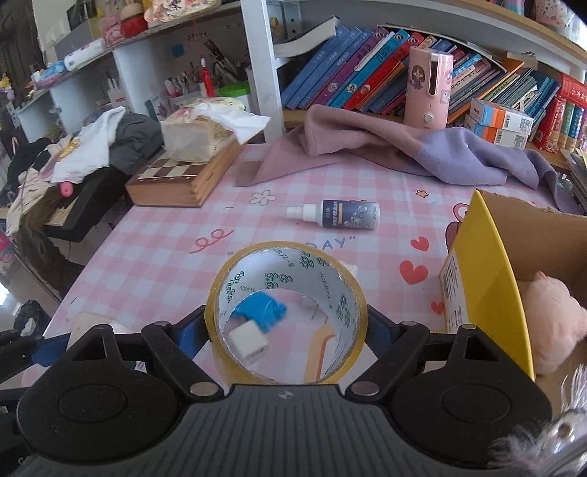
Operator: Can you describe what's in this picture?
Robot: A black gripper reaches over a cluttered table with a pink checked cloth, with a roll of tape, an open box, a wooden case and shelves of books around it.
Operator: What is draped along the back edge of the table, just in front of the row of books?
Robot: A mauve and grey-purple cloth
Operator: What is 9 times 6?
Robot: 54
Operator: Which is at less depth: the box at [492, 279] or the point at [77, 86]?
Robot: The box at [492, 279]
